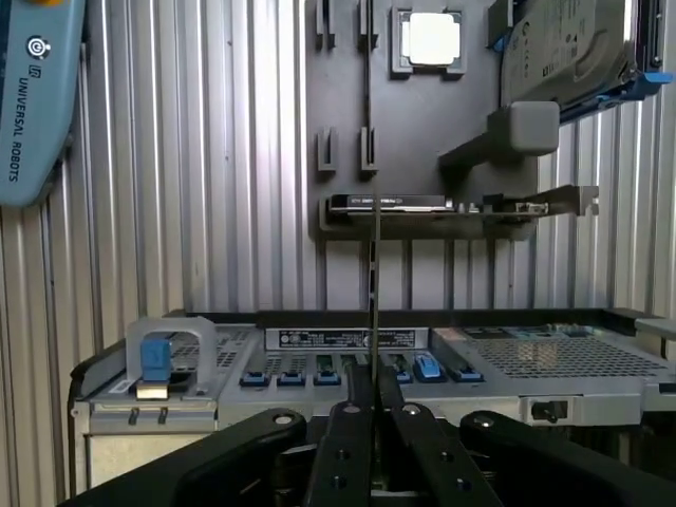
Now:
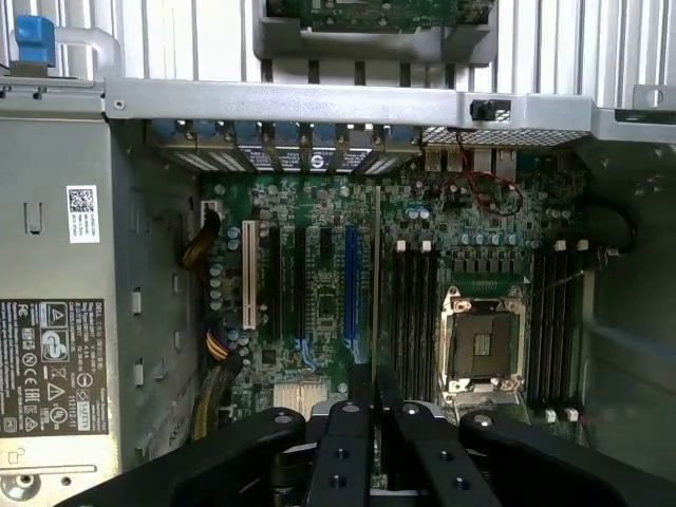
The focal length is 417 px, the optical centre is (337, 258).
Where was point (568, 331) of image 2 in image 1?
hidden
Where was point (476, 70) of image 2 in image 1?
[517, 243]
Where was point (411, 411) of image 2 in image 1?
on the gripper
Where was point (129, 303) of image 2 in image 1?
out of view
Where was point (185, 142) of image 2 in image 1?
hidden
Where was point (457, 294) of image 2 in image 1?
hidden
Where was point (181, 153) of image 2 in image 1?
hidden
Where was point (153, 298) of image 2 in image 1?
out of view
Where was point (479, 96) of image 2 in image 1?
[539, 399]
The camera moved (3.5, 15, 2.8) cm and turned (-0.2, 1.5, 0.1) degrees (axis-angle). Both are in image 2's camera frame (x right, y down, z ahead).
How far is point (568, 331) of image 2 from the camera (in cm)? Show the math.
In image 1: hidden, so can't triangulate
Depth ≈ 36.2 cm
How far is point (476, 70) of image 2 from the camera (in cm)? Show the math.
In image 1: (517, 243)
Lens distortion: small
Corrected for the turn = (517, 243) rotated by (0.2, -1.5, -0.1) degrees = (504, 241)
Disparity in y = 241 − 70 = 171 px
Pixels from centre = 241 − 258 = -17 px
Depth = (focal length × move down − pixels from centre × move ahead) ÷ disparity = (417 × 15 − (-17) × 2.8) ÷ 171 = (6255 − (-47.6)) ÷ 171 = 6302.6 ÷ 171 = 36.9 cm
